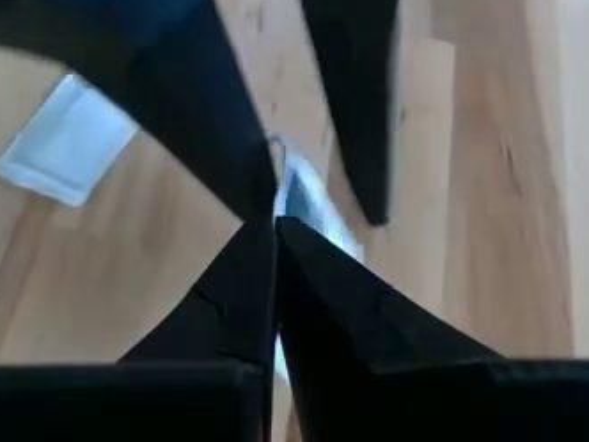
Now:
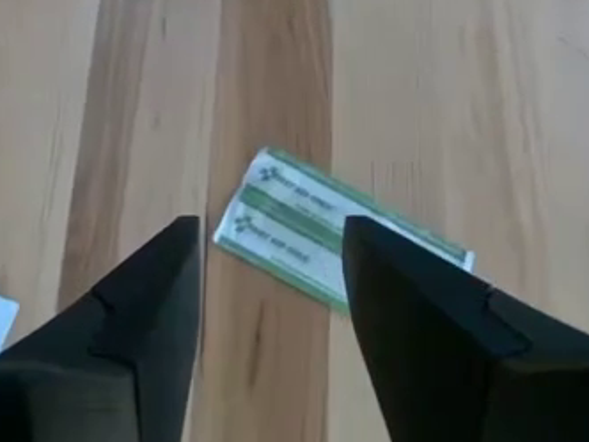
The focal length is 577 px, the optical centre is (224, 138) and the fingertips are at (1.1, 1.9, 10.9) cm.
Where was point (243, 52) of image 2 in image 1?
[471, 261]
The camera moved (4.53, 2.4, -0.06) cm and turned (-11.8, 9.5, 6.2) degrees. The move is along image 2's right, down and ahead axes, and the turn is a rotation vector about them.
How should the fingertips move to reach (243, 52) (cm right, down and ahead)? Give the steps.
Match in image 1: (471, 261)
Lens distortion: small
With the camera's turn undone = (471, 261) rotated by (11.8, -9.5, -6.2) degrees = (366, 117)
Disparity in x = 366 - 243 = 123 px
Pixels from centre = 366 - 224 = 142 px
Depth = (focal length * move right - pixels from centre * move ahead) / disparity = (577 * 4.53 - 142 * (-0.06)) / 123 = (2613.81 - (-8.52)) / 123 = 2622.33 / 123 = 21.3 cm
Right of the camera = (x - centre x) * depth / focal length = (243 - 224) * 21.3 / 577 = 0.7 cm
Down from the camera = (y - centre y) * depth / focal length = (52 - 138) * 21.3 / 577 = -3.2 cm
Offset = (right, down, depth) - fingertips = (0.7, -3.2, 21.3) - (1.1, 1.9, 10.9) = (-0.4, -5.1, 10.4) cm
If I closed now, would that point be between the fingertips? no
